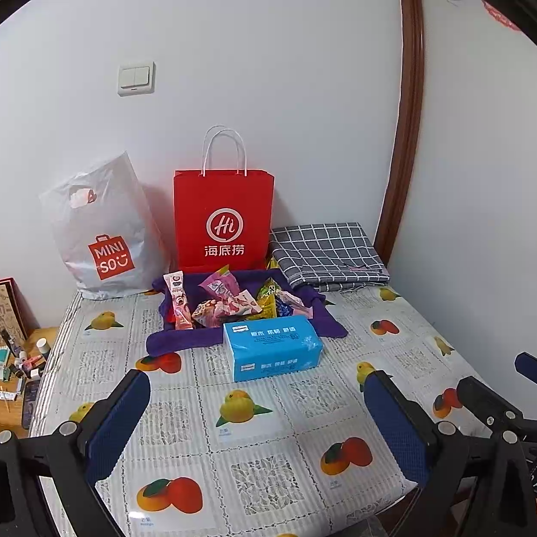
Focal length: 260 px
Question: Slicing the image top to bottom at a point between the blue tissue pack and the long pink stick packet at (178, 300), would the long pink stick packet at (178, 300) be in the left or right half?
Answer: Left

Question: With the camera held level facing north, which way from centre lies the long pink stick packet at (178, 300), west or east?
Answer: West

